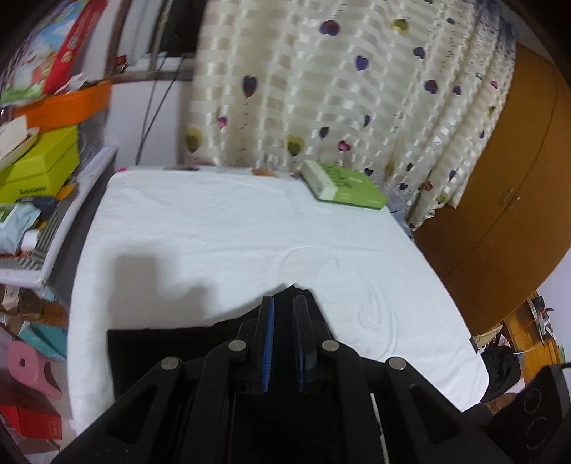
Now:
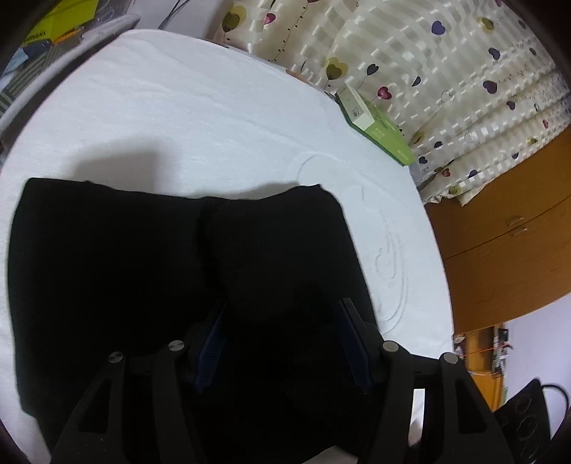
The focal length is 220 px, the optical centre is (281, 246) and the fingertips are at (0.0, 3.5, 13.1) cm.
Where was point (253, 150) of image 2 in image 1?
[239, 273]
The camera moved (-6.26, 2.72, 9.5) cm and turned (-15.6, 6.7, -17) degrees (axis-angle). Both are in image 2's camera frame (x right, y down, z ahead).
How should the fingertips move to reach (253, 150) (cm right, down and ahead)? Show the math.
In image 1: (239, 273)
Lens distortion: too large to triangulate
Depth by eye ≈ 20.4 cm
Right of the camera ≈ -2.8 cm
Down from the camera ≈ -9.6 cm
From the fingertips = (right, down, depth) - fingertips = (-2.8, -9.6, 20.4) - (0.0, 3.5, 13.1) = (-2.8, -13.1, 7.3) cm
If I closed now, would that point be between the fingertips? no
